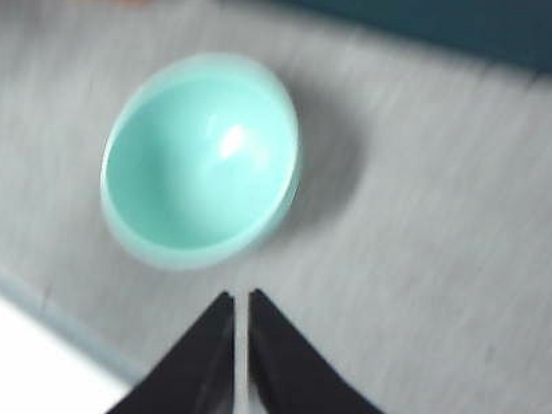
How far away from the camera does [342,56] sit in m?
0.382

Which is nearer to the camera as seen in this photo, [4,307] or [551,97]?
[551,97]

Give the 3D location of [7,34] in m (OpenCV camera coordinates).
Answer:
(-0.228, -0.147, 0.494)

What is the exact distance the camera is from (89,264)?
400mm

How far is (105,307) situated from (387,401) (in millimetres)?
182

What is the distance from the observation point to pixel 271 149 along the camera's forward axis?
1.224 feet

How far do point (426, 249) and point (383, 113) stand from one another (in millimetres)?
86

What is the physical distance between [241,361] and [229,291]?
0.040m

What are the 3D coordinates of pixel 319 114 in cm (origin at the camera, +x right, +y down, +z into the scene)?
(2.7, -5.8, 37.6)

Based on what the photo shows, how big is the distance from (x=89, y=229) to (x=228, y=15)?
0.590 ft

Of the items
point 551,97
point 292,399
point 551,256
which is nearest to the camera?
point 292,399

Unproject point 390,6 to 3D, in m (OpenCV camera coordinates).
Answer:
(0.072, -0.126, 0.376)

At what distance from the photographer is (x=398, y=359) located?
0.321 meters

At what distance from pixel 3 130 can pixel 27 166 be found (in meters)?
0.045

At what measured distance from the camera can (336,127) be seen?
37.0cm

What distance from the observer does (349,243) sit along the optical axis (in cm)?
34.7

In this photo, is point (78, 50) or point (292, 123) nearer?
point (292, 123)

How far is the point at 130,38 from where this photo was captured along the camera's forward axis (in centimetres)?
44.7

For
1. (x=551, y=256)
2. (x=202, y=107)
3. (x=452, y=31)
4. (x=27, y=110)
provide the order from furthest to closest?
(x=27, y=110) > (x=202, y=107) > (x=452, y=31) > (x=551, y=256)

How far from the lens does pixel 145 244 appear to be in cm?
33.8

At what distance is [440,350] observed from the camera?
1.037ft

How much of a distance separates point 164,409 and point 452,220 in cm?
27.5

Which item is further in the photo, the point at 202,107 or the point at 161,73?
the point at 161,73
